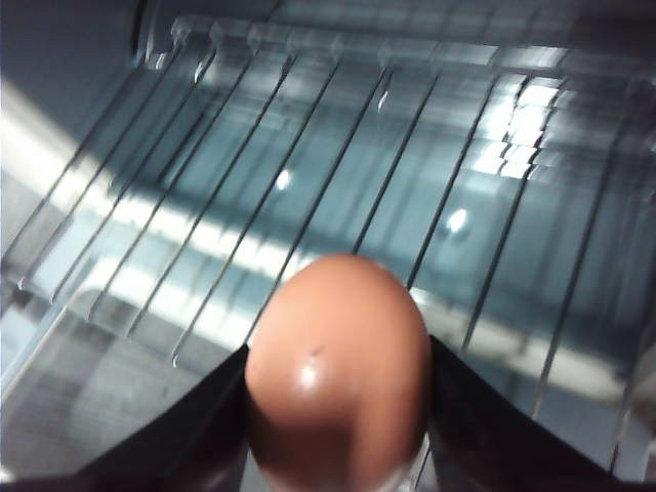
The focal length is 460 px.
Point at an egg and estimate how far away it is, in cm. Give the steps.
Pixel: (338, 363)
Edges: (245, 373), (428, 373)
Apparent size = 428 - 245 = 183 px
Real size ≈ 3.9 cm
Depth = focal length · real size / apparent size = 460 · 3.9 / 183 = 9.8 cm
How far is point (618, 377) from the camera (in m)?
0.179
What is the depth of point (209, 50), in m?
0.282
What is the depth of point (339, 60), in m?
0.264
